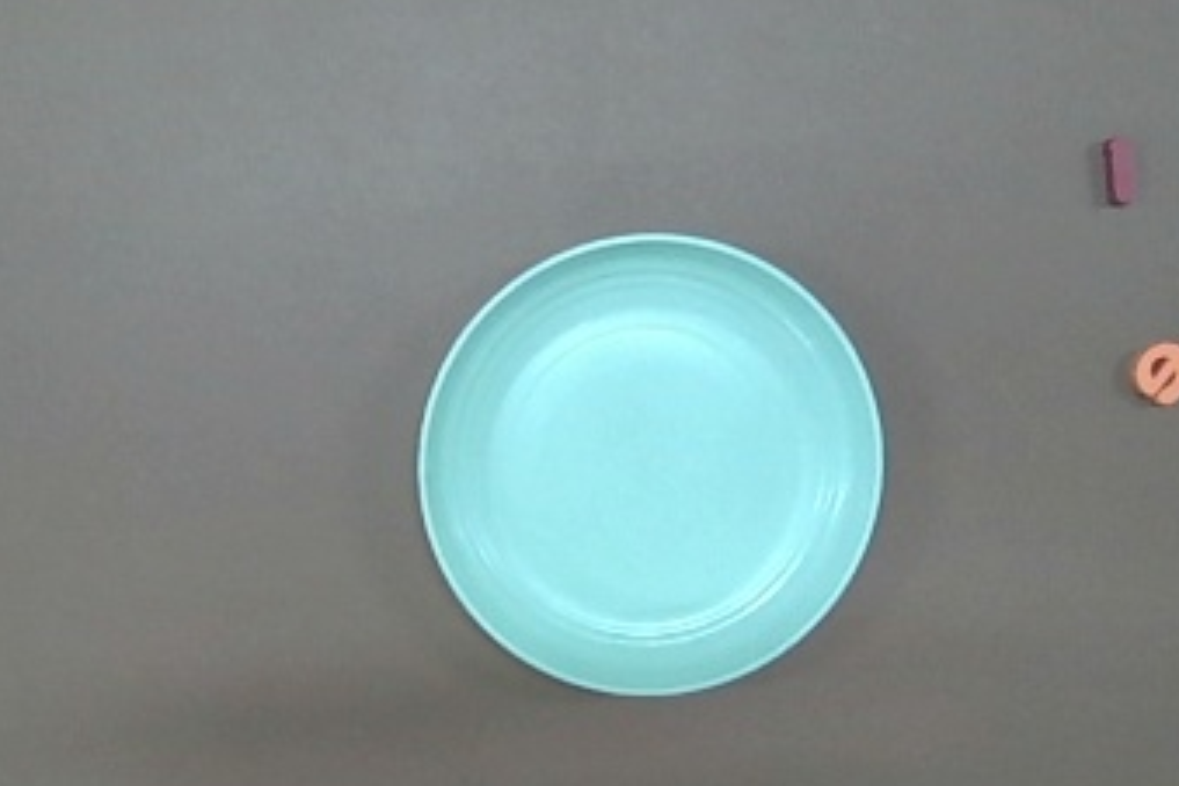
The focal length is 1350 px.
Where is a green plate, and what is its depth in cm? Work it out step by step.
Pixel: (648, 464)
Edges: (419, 464), (885, 464)
Apparent size = 885 - 419 = 466 px
Real size ≈ 19.8 cm
Distance = focal length * real size / apparent size = 1350 * 19.8 / 466 = 57.4 cm
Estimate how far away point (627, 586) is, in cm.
59.7
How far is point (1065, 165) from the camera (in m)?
0.579
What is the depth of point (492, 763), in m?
0.616
